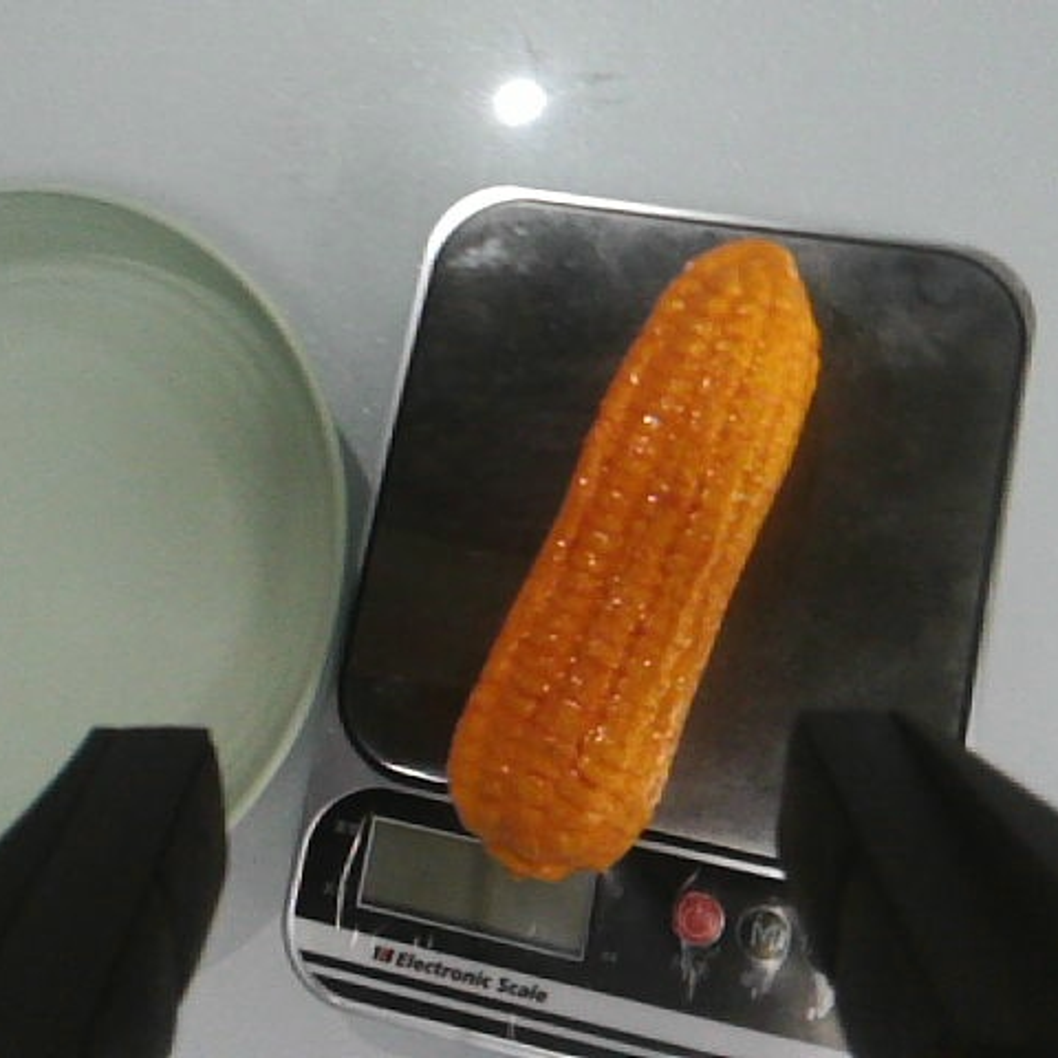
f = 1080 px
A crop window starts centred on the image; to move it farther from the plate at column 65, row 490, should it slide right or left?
right
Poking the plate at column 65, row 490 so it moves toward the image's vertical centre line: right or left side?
left
